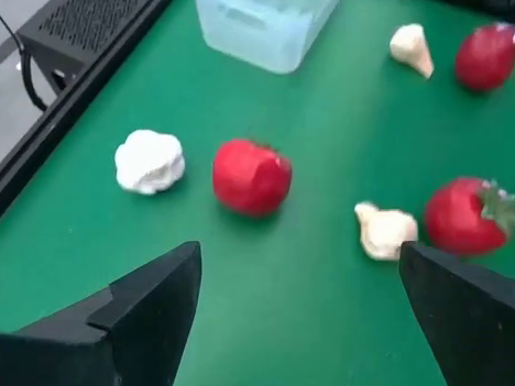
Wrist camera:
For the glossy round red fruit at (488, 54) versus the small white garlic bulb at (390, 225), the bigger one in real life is the glossy round red fruit.
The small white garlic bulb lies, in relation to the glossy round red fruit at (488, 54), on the left side of it in the image.
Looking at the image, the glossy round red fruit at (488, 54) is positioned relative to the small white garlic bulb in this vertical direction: up.
